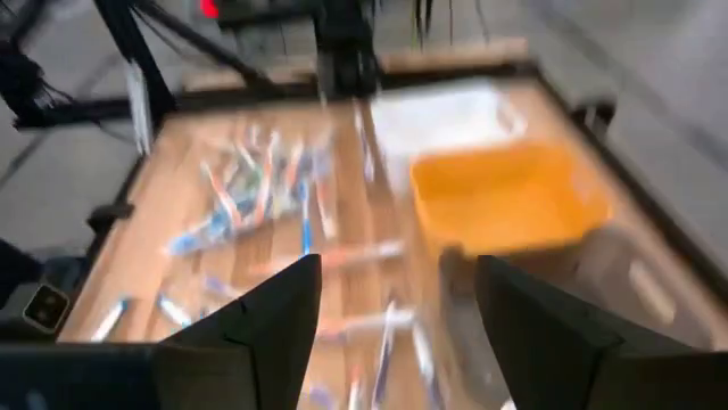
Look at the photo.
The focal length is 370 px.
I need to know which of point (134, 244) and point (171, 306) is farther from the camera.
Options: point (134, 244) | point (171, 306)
point (134, 244)
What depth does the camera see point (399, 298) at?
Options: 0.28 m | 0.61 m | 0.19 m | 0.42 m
0.42 m
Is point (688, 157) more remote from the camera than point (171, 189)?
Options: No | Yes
Yes
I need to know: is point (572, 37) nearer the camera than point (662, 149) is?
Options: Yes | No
No
